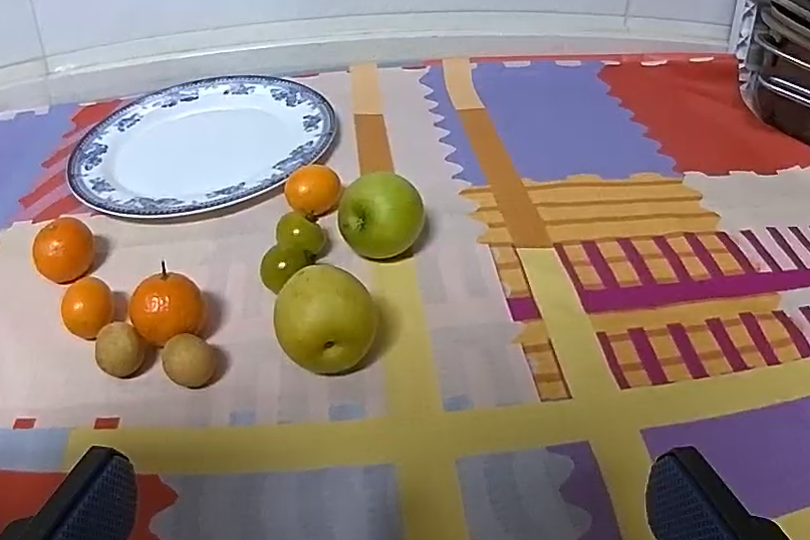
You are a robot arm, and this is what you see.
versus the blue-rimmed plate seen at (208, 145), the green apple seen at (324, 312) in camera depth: closer
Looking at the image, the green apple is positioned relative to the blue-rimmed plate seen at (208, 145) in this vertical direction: down.
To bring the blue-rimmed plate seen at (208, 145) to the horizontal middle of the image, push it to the right.
